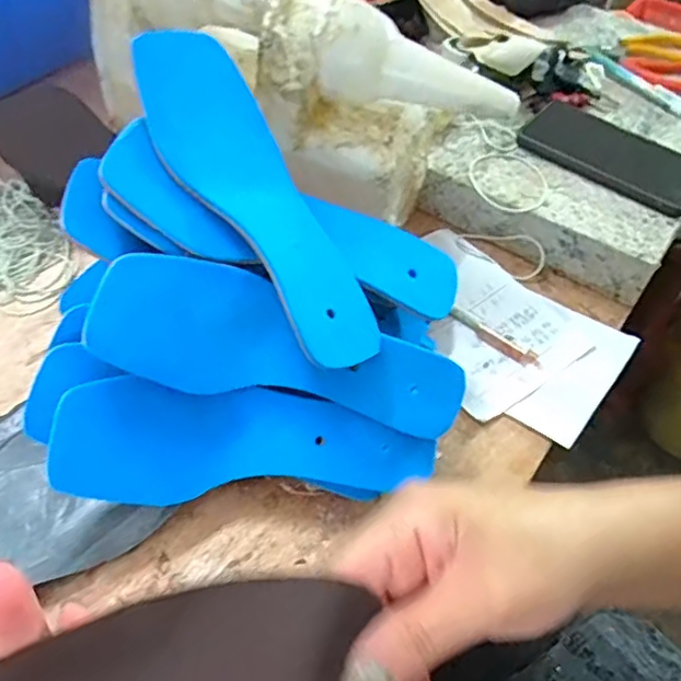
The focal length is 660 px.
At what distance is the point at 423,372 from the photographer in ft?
1.410

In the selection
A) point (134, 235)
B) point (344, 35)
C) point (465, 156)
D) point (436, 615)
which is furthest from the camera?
point (465, 156)

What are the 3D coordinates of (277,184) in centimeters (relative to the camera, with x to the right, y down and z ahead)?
(-4.2, -10.4, 43.8)

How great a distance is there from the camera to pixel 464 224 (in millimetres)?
620

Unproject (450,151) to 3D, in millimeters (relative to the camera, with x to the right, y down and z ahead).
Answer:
(102, -176, 611)

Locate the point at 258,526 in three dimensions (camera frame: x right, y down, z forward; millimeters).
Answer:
(-54, 124, 439)

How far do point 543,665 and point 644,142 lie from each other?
1.532ft

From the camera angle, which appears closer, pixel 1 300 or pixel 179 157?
pixel 179 157

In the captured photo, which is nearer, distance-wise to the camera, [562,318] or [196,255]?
[196,255]

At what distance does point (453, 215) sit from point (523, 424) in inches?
8.89

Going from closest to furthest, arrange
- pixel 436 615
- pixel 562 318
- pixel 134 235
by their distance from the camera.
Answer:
pixel 436 615, pixel 134 235, pixel 562 318

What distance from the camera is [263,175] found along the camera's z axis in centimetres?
43.2

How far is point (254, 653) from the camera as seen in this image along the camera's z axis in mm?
212

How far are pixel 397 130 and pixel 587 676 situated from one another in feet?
1.442

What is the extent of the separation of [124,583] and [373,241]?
0.272 meters

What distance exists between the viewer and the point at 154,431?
1.363 feet

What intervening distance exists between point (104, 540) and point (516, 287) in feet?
1.256

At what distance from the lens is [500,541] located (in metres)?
0.233

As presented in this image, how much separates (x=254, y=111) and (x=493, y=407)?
27.4cm

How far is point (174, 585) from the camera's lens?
0.412 metres

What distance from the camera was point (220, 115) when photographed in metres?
0.425

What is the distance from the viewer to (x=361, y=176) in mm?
508

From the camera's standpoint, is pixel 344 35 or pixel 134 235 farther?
pixel 344 35
